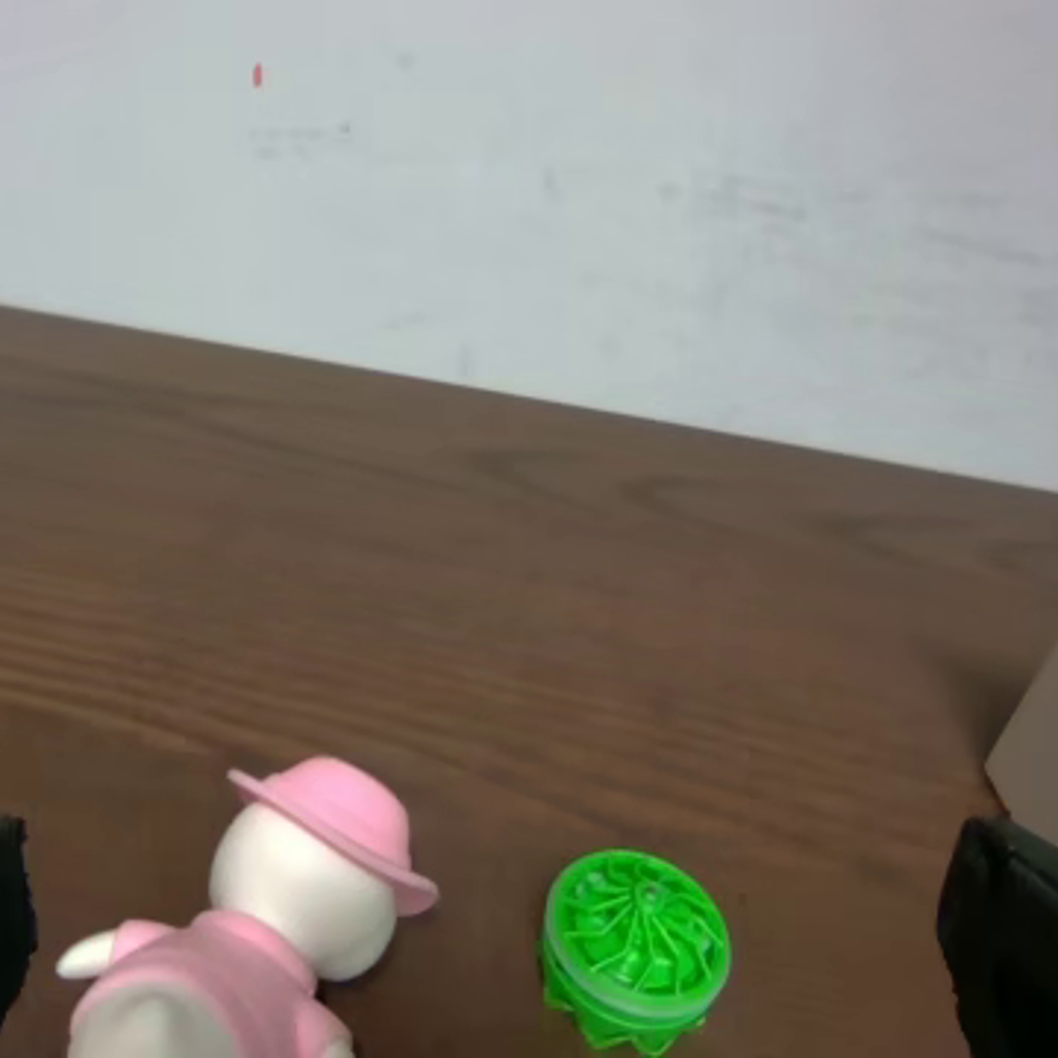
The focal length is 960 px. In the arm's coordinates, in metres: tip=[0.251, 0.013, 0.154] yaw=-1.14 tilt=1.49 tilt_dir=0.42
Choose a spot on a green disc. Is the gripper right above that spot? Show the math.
Green disc: pixel (633, 944)
Going straight down, the gripper lands: below the image
Offset right in the image ≈ 0.064 m
Offset up in the image ≈ 0.096 m
Image right, in the arm's axes = (cos(yaw), sin(yaw)) = (cos(-1.14), sin(-1.14)) = (0.418, -0.909)
Image up, in the arm's axes = (-sin(yaw), cos(yaw)) = (0.909, 0.418)
Move = offset right · image right + offset up · image up = 0.064 · (0.418, -0.909) + 0.096 · (0.909, 0.418) = (0.114, -0.018) m
Target = tip + move = (0.251, 0.013) + (0.114, -0.018) = (0.365, -0.005) m
Length of the move = √(0.114² + (-0.018)²) = 0.115 m
Lined up (within 0.02 m)? 0.115 ≥ 0.02, so no
